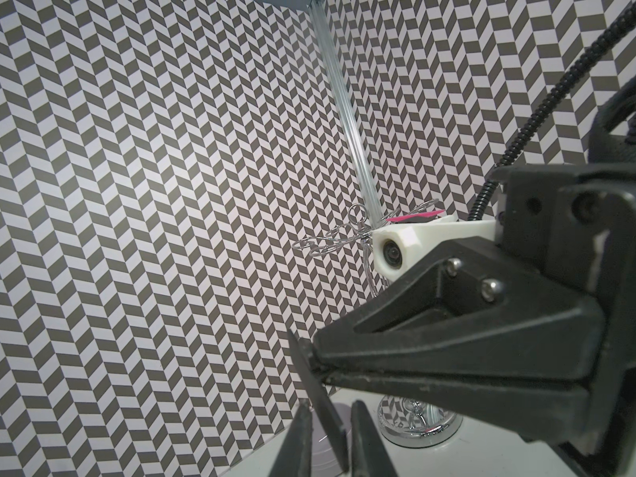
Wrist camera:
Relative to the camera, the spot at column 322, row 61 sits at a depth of 80.2 cm.
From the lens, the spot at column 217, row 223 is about 58.7 cm away.
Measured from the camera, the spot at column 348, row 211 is 78.3 cm away.
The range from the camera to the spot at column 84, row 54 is 50.3 cm.
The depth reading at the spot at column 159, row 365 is 49.3 cm.
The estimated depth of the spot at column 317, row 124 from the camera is 76.6 cm.
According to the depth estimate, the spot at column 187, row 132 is 58.1 cm from the camera.
